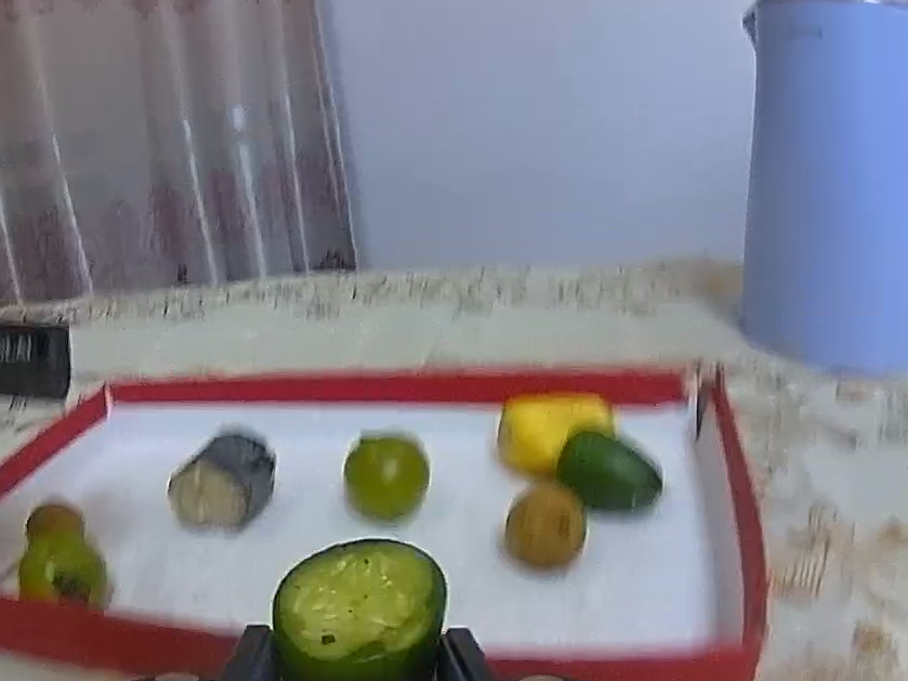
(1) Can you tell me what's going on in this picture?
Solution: A gripper holds a cut piece of green-skinned produce at the edge of a white, red-rimmed tray with several other fruits or vegetables in it, on a table with a patterned cloth.
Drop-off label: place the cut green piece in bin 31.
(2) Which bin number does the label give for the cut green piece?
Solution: The label says bin 31.
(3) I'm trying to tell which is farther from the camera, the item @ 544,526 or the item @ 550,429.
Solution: The item @ 550,429.
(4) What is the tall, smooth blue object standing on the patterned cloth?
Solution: A blue cylindrical container
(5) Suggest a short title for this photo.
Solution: Produce in a Red-Rimmed Tray
